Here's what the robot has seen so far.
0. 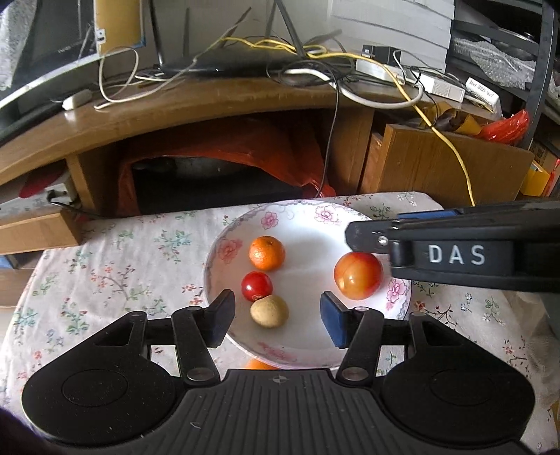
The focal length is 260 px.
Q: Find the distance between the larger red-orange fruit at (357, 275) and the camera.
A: Approximately 20.5 centimetres.
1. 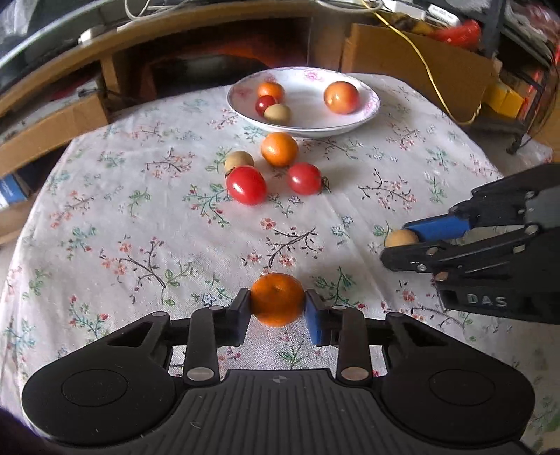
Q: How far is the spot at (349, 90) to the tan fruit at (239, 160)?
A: ~15.9 centimetres
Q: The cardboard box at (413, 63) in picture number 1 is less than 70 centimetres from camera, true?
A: yep
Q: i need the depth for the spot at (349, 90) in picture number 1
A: Maybe 26.0 centimetres.
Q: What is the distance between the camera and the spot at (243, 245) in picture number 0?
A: Roughly 25.5 centimetres from the viewpoint.
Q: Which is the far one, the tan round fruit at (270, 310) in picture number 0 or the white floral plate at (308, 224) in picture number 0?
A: Farther: the white floral plate
